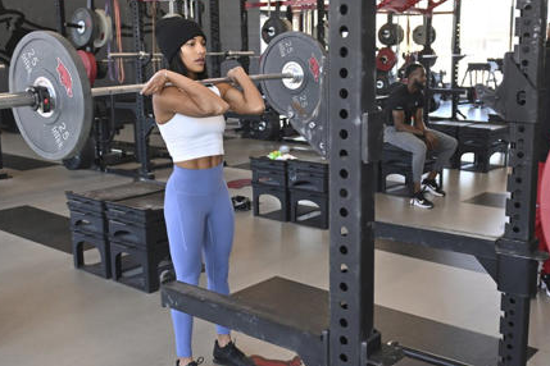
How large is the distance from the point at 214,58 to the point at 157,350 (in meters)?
4.12

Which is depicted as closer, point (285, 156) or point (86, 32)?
point (285, 156)

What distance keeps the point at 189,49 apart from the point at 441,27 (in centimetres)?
1667

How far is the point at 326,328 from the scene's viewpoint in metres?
1.18

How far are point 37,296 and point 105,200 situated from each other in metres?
0.57

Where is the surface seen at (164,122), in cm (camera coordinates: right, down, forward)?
(-35, -20, 206)

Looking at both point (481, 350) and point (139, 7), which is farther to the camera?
point (139, 7)

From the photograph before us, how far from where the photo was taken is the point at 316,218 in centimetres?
449

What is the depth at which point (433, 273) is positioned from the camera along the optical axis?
340cm

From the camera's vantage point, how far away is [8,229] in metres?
4.42

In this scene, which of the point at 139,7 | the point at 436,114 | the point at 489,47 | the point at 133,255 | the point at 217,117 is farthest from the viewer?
the point at 489,47

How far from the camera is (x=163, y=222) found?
10.4 feet

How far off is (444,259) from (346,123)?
2746 millimetres

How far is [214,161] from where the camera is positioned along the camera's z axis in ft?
6.92

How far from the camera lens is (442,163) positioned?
5.21 meters

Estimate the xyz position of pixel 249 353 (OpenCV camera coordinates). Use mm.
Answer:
(-100, 683, 2538)

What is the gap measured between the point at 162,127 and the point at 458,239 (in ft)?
3.31

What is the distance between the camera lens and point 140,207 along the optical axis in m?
3.15

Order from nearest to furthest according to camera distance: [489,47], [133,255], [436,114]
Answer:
[133,255], [436,114], [489,47]

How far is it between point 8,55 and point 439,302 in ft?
27.8

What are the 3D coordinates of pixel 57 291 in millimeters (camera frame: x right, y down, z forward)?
(-1098, 547, 3267)

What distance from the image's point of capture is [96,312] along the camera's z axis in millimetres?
2985

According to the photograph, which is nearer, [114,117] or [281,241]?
[281,241]
